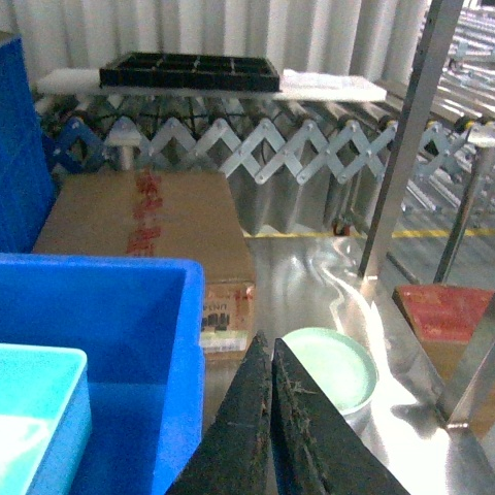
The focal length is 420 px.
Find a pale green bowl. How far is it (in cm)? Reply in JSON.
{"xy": [331, 366], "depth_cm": 76.1}
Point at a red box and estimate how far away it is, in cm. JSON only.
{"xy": [455, 309], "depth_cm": 100.8}
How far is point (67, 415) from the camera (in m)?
0.345
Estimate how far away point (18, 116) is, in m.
0.718
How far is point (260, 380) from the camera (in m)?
0.081
